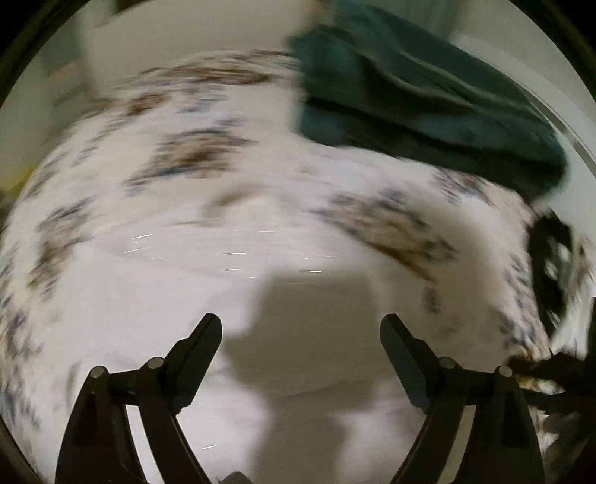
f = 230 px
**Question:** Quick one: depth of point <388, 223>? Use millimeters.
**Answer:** 322mm

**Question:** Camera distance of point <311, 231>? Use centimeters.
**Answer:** 29cm

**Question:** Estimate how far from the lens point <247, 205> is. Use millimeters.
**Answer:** 304mm

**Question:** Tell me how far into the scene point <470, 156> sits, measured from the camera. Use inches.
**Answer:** 15in

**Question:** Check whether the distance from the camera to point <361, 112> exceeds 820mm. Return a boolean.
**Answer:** false

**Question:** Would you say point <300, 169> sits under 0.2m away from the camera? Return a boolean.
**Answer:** false

